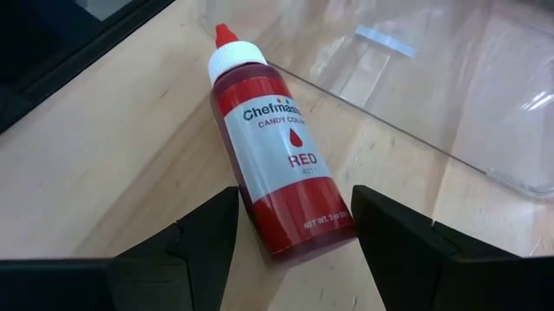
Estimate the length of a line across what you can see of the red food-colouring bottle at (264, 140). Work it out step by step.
True span ≈ 3.2 cm
Edge pixels: (230, 157), (305, 122)
Apparent span = √((305 - 230)² + (157 - 122)²) = 83 px
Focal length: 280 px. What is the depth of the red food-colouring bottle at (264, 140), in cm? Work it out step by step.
Depth = focal length × true span / apparent span = 280 × 3.2 / 83 = 10.8 cm
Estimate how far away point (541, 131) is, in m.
0.156
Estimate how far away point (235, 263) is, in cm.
11.1
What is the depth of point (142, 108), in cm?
14.0
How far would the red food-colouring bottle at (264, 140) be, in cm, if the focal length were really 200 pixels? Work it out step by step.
Depth = focal length × true span / apparent span = 200 × 3.2 / 83 = 7.7 cm
